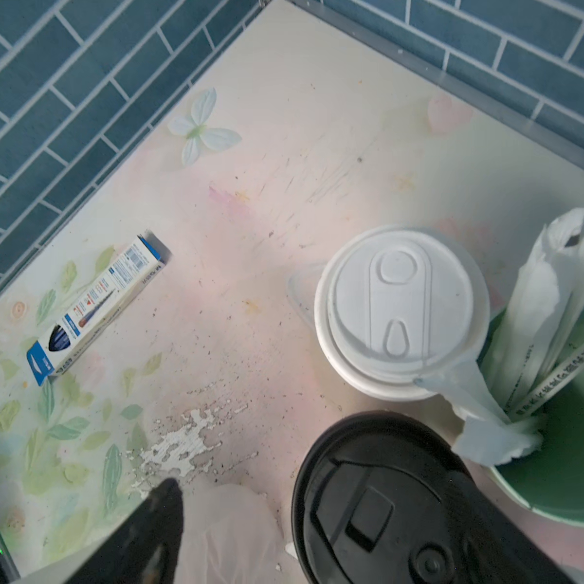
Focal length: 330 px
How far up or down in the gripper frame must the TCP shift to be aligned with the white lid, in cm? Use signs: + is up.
1.5
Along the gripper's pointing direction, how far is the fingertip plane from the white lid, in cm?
8.7
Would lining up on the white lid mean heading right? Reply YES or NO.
YES
